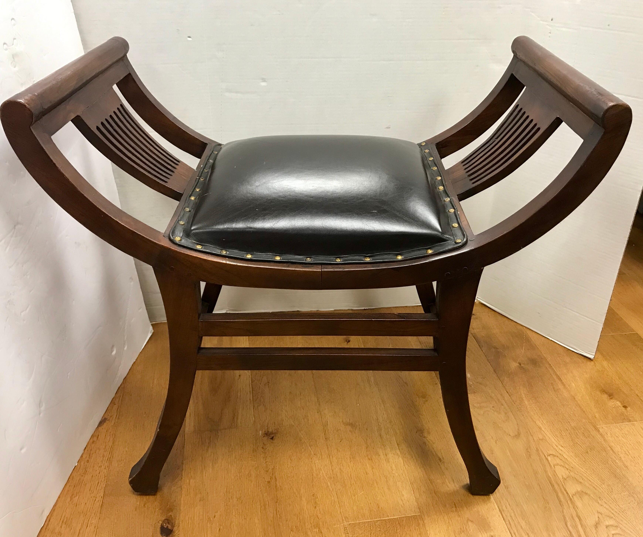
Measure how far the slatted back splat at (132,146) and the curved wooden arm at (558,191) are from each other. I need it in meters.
about 0.68 m

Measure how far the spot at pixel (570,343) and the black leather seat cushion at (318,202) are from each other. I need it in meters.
about 0.82 m

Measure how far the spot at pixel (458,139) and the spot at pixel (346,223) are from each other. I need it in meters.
about 0.38 m

